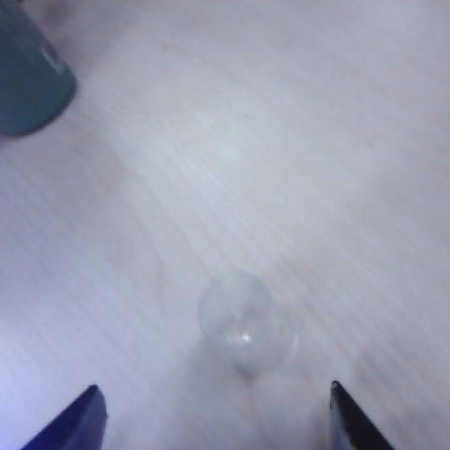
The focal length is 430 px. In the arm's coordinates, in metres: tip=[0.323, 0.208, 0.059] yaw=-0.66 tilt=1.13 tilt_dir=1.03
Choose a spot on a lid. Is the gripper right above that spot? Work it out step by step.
Lid: at (246, 322)
Going straight down, the gripper lands at: (253, 411)
Error right in the image: about -0.003 m
Error up in the image: about 0.025 m
Image right, in the arm's axes = (cos(yaw), sin(yaw)) = (cos(-0.66), sin(-0.66)) = (0.790, -0.613)
Image up, in the arm's axes = (-sin(yaw), cos(yaw)) = (0.613, 0.790)
Move = error right * image right + error up * image up = -0.003 * (0.790, -0.613) + 0.025 * (0.613, 0.790) = (0.013, 0.022) m
Goal = tip + move = (0.323, 0.208) + (0.013, 0.022) = (0.336, 0.230) m
Distance to move = sqrt(0.013^2 + 0.022^2) = 0.026 m
Lined up (within 0.02 m)? 0.026 >= 0.02, so no
